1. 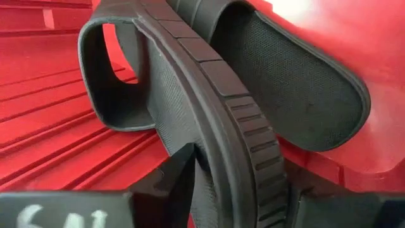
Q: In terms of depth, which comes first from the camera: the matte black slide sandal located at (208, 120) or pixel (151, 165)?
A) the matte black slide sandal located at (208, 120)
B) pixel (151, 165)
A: A
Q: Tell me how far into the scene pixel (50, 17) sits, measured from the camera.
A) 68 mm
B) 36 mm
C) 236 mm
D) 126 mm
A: C
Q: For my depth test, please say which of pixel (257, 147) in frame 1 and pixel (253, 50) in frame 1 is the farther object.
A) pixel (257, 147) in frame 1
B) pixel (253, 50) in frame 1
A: B
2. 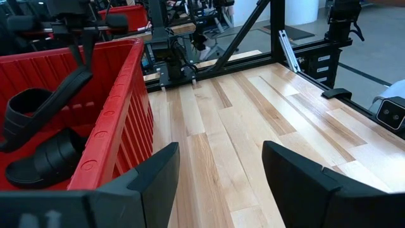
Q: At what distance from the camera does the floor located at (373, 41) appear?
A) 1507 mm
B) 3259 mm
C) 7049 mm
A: B
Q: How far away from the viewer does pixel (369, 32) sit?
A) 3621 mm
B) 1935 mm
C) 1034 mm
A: A
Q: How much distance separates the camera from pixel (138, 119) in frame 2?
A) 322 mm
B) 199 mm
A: A
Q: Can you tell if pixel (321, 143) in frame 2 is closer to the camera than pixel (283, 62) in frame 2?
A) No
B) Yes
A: B
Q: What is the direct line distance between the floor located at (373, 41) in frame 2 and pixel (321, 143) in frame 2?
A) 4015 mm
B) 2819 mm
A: A
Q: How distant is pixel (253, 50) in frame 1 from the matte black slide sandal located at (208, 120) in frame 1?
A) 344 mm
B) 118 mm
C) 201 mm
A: B
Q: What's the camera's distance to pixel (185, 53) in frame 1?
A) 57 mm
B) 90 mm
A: B
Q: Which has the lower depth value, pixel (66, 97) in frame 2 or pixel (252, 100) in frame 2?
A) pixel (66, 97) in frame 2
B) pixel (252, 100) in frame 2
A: A
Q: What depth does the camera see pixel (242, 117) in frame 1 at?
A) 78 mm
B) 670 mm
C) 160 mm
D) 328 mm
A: A
